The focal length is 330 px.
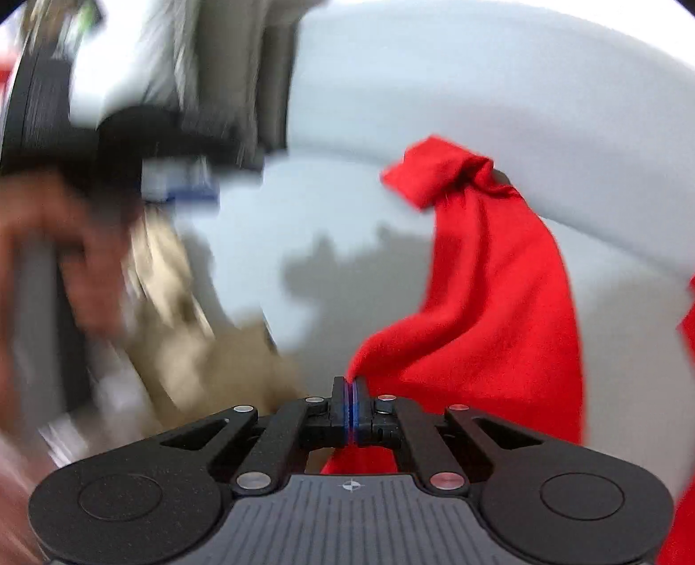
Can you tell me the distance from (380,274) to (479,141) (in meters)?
0.21

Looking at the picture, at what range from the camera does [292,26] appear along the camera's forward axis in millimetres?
425

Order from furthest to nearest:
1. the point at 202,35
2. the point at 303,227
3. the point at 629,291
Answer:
the point at 202,35
the point at 303,227
the point at 629,291

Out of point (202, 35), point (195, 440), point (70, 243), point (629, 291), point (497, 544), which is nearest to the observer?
point (497, 544)

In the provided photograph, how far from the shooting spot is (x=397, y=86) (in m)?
0.37

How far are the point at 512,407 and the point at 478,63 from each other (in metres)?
0.35

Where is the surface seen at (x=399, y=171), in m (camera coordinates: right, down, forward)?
(0.059, -0.128, 0.371)

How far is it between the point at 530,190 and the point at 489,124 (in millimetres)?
88

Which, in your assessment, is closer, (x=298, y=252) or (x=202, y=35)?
(x=298, y=252)

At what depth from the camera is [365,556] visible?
0.04 m

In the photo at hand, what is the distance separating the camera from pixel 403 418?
86 mm

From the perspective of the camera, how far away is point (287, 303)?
11.46 inches

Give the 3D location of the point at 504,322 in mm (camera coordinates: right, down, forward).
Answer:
(120, 29, 236)

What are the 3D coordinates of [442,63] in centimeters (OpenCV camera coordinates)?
(11.0, -26.2, 32.4)

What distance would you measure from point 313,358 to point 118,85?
1.924 feet

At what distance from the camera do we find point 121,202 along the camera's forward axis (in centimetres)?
14.5

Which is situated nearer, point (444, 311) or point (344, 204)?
point (444, 311)

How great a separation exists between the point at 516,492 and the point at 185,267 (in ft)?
1.19

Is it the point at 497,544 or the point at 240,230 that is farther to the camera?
the point at 240,230

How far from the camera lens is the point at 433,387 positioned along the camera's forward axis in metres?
0.21

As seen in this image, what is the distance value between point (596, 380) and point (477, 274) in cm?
13.7

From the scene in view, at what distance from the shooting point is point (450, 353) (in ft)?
0.73

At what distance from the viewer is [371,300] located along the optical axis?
277 millimetres
